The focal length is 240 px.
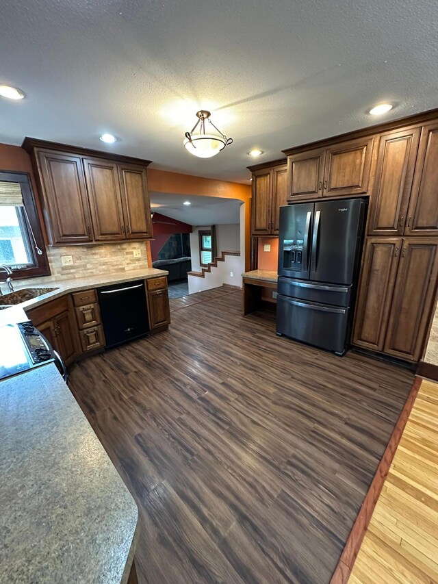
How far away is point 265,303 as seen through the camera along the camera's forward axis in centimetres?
449

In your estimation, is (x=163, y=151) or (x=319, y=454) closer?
(x=319, y=454)

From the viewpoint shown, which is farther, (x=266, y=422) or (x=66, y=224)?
(x=66, y=224)

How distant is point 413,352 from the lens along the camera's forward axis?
249cm

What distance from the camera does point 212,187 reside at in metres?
4.54

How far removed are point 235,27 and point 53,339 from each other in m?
2.69

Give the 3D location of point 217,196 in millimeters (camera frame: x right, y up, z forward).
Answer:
(-33, 1856, 4676)

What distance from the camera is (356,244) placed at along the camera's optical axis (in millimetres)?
2545

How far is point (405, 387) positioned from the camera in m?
2.30

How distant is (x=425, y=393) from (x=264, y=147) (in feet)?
9.93

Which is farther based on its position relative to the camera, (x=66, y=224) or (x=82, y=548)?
(x=66, y=224)

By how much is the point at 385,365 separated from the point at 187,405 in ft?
7.22

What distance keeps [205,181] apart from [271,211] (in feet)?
5.06

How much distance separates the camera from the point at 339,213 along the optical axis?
255 cm

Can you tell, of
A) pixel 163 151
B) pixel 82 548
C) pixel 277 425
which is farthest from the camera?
pixel 163 151

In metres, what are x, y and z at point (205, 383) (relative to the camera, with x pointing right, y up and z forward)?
(-0.13, -0.92, 2.43)

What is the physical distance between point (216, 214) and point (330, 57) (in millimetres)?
5466

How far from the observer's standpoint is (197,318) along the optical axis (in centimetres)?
428

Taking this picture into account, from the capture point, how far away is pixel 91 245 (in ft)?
10.3

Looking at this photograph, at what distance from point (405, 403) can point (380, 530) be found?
47.4 inches

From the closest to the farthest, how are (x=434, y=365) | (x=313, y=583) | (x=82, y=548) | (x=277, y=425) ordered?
(x=82, y=548)
(x=313, y=583)
(x=277, y=425)
(x=434, y=365)

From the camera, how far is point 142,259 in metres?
3.77

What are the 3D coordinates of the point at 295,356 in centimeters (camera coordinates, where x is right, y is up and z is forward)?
(91, -77, 289)
